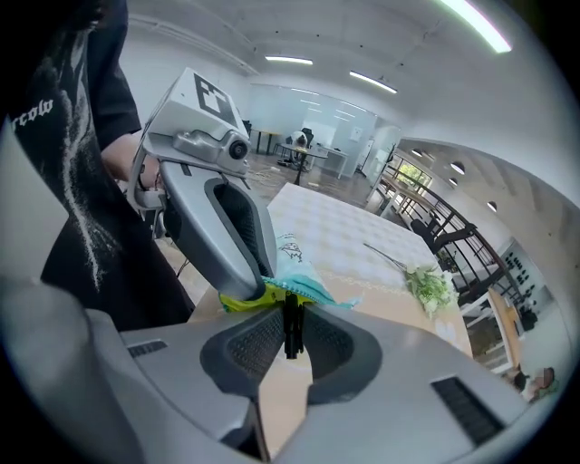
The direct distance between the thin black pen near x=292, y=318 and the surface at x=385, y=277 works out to 35.4 cm.
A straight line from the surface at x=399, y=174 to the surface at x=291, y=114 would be 404.4 cm long.
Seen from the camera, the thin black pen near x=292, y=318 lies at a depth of 8.0 cm.
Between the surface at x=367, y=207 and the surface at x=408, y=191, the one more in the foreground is the surface at x=408, y=191.
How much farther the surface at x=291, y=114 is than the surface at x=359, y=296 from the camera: 336.8 cm.
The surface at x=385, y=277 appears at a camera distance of 32.1 cm.
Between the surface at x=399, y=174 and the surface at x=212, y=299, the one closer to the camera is the surface at x=212, y=299.
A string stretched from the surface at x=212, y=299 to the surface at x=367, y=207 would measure 345.2 cm.
